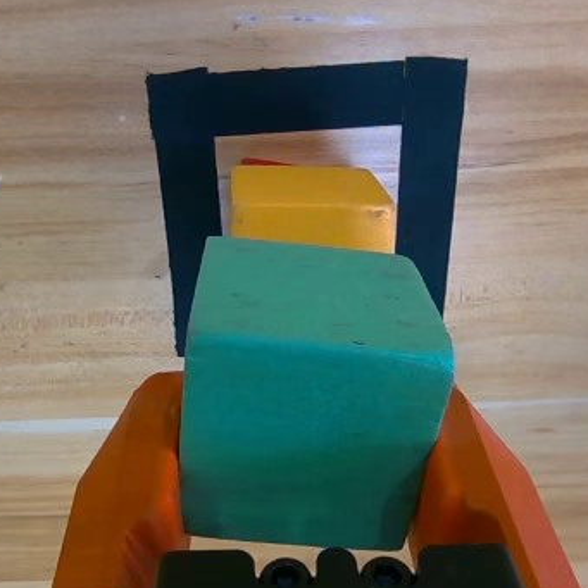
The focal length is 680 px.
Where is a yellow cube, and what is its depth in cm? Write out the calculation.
Position in the image: (302, 204)
Edges: (233, 196), (395, 212)
Size in the image = sqrt((395 - 233)**2 + (212 - 196)**2) = 163 px
Physical size ~ 3.8 cm
Distance from the camera = focal length * physical size / size in the image = 680 * 3.8 / 163 = 15.9 cm
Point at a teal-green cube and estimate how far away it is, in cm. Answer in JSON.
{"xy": [321, 350], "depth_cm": 10.3}
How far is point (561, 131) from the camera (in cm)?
22.5
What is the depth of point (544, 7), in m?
0.207
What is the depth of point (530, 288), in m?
0.252
